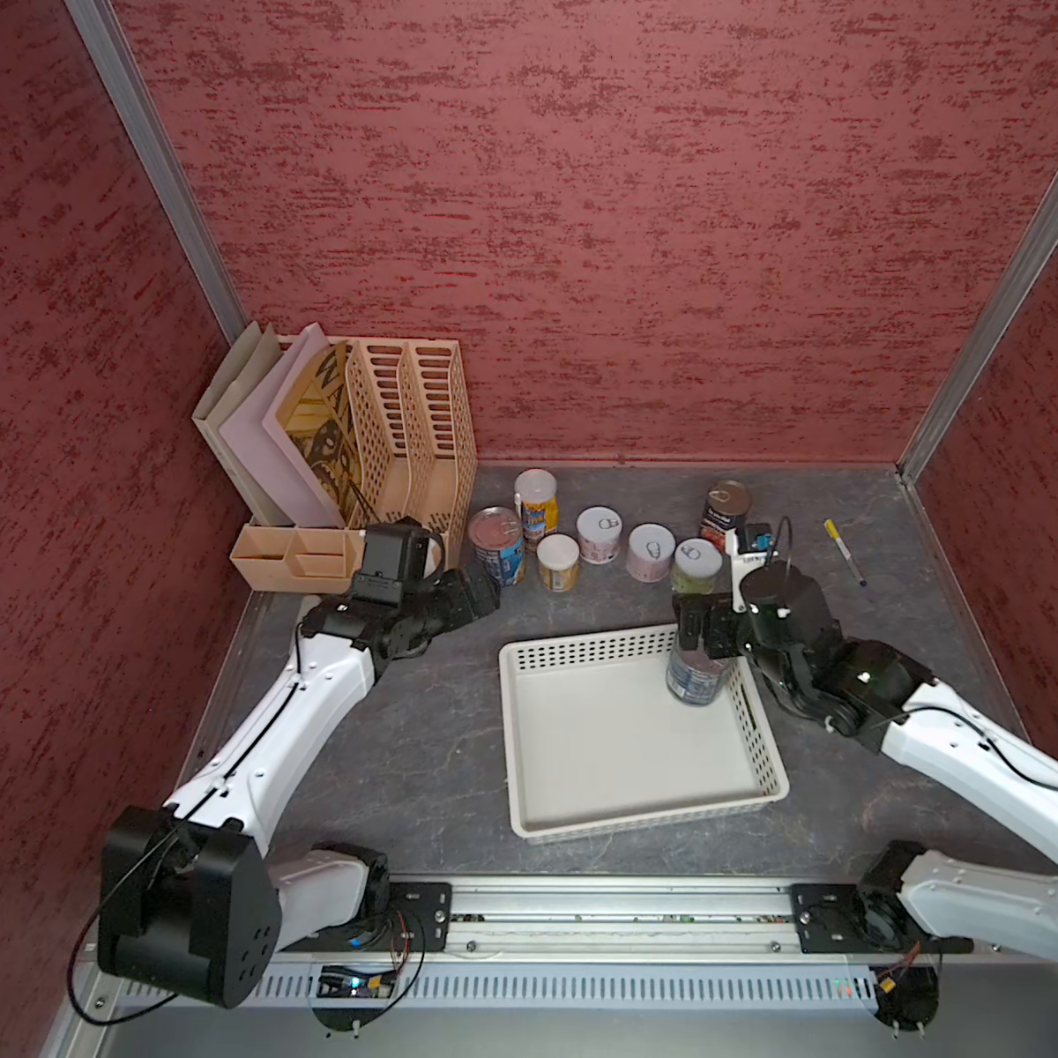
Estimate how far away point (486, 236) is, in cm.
91.7
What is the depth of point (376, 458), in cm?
113.5
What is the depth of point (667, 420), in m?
1.191
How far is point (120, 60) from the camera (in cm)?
73.8
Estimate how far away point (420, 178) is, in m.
0.855
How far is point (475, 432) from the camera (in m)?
1.183
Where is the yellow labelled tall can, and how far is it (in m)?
(535, 489), 1.013 m
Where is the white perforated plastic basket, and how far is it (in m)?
(599, 739), 0.901 m
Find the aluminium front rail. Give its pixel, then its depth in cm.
(485, 919), 76.8 cm
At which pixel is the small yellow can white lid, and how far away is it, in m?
(558, 555), 1.013 m
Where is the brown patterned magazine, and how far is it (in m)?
(316, 415), 0.984 m
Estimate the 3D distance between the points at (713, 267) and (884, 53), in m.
0.308
